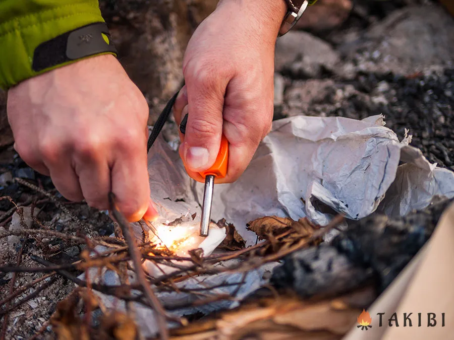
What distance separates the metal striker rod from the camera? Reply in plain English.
Along the camera's viewing axis, the metal striker rod is 0.346 m out.
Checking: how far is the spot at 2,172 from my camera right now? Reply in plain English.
Along the camera's viewing axis, the spot at 2,172 is 0.435 m out.
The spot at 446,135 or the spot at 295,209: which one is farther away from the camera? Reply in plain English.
Measured from the camera, the farther of the spot at 446,135 and the spot at 295,209 is the spot at 446,135.
